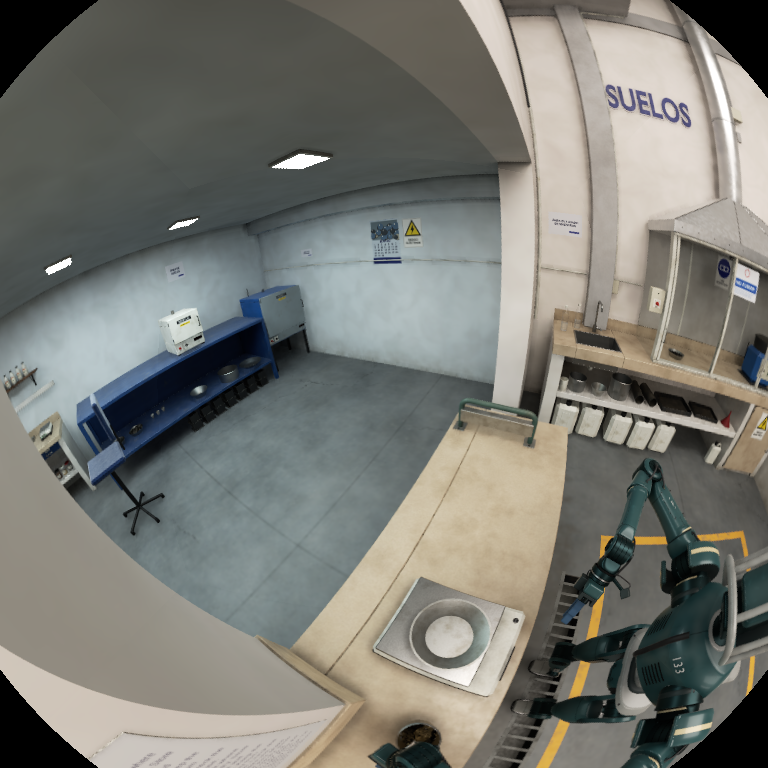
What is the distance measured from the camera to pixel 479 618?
1.787 feet

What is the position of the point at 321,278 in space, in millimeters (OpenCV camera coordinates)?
(-938, -1584, 4066)

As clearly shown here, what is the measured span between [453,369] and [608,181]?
2901mm

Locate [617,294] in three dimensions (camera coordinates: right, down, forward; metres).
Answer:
(2.369, -0.908, 2.153)

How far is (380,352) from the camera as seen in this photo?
4.18 metres

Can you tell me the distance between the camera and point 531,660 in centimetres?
92.2

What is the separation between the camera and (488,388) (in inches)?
133.56

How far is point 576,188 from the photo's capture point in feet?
6.17

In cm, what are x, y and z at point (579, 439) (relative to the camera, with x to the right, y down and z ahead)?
(196.7, 55.8, 240.4)

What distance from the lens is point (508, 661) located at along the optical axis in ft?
1.48

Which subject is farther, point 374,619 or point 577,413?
point 577,413

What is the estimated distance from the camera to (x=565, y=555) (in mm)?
1466

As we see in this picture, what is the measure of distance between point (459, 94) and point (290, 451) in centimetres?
298.4

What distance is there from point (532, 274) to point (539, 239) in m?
0.56

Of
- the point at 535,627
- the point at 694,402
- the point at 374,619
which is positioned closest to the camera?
the point at 374,619

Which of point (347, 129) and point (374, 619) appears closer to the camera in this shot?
point (374, 619)

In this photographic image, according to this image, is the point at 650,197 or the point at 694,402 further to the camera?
the point at 694,402

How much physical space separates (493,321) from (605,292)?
4.348 ft

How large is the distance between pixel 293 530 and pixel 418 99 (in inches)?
104.73

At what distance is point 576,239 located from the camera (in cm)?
214.9

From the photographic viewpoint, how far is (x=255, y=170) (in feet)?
4.48

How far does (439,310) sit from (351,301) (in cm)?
132.7

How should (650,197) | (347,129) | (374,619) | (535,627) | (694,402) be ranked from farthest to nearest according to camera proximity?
1. (694,402)
2. (650,197)
3. (535,627)
4. (347,129)
5. (374,619)
